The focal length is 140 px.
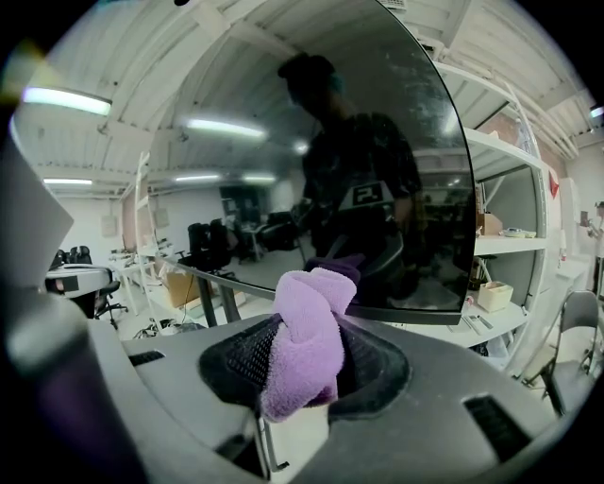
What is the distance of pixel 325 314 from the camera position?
9.3 centimetres

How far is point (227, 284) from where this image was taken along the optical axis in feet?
0.809

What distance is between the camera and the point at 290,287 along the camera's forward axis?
0.106 m

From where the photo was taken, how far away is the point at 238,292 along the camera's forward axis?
0.893 metres

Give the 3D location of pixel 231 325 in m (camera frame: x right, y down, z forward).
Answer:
(-0.049, 0.054, 0.080)

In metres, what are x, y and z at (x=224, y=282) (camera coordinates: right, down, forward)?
(-0.160, 0.076, 0.253)

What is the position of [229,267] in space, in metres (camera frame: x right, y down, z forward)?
(-0.138, 0.045, 0.240)

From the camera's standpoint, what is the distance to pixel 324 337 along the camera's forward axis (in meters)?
0.080

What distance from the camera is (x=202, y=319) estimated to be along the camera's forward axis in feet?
2.392

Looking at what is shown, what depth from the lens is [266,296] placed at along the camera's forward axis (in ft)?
0.659

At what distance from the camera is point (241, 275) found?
0.746 ft

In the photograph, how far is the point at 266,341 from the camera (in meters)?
0.083
